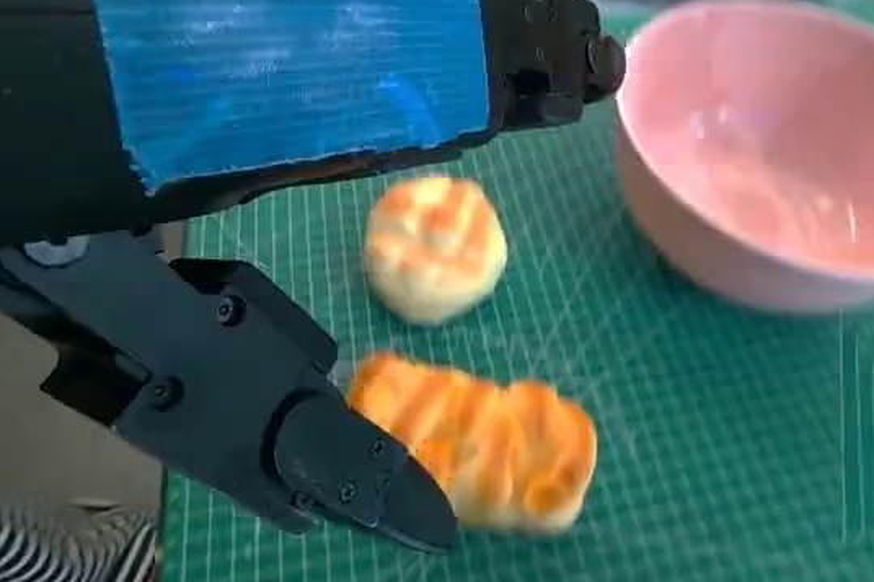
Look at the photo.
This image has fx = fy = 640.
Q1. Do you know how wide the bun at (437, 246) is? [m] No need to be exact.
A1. 0.07 metres.

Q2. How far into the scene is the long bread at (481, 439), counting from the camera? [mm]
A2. 263 millimetres.

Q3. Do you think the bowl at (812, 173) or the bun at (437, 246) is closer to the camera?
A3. The bun.

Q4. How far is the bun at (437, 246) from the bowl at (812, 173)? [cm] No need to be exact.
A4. 25 centimetres.

